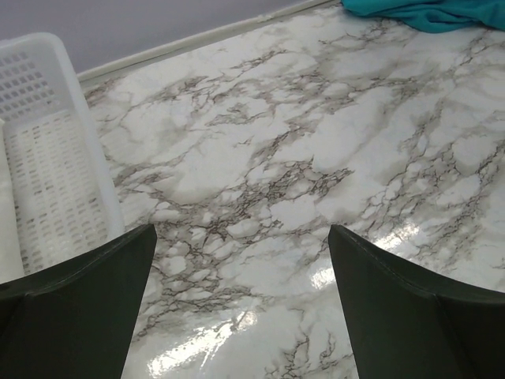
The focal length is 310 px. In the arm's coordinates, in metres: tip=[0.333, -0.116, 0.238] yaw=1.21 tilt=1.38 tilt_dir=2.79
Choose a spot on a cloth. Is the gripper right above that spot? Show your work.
Cloth: pixel (11, 264)
Going straight down, the gripper lands at: (255, 307)
Error right in the picture ≈ -0.268 m
Error up in the picture ≈ 0.040 m
Picture right, in the arm's axes = (cos(yaw), sin(yaw)) = (cos(1.21), sin(1.21)) = (0.353, 0.936)
Picture up, in the arm's axes = (-sin(yaw), cos(yaw)) = (-0.936, 0.353)
Move = error right × picture right + error up × picture up = -0.268 × (0.353, 0.936) + 0.040 × (-0.936, 0.353) = (-0.132, -0.237) m
Target = tip + move = (0.333, -0.116) + (-0.132, -0.237) = (0.201, -0.353) m
Distance to move = √((-0.132)² + (-0.237)²) = 0.271 m
Lined up (within 0.02 m)? 0.271 ≥ 0.02, so no
